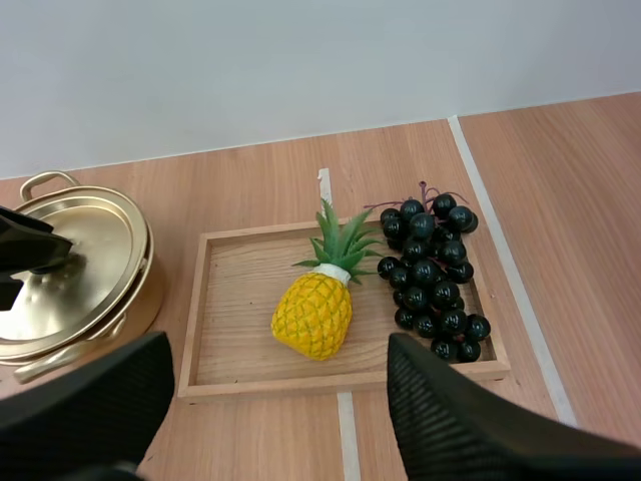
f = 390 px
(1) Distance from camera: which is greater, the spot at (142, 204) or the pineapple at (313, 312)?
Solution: The spot at (142, 204).
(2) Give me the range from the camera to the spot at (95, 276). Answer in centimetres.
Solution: 32.4 cm.
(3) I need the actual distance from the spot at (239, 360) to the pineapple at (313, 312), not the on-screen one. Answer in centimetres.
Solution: 9.4 cm.
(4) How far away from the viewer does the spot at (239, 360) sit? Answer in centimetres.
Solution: 33.6 cm.
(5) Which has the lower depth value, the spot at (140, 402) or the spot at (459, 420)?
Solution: The spot at (459, 420).
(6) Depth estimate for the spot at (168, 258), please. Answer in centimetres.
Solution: 41.5 cm.
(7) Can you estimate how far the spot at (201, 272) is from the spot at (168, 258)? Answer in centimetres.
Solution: 6.6 cm.
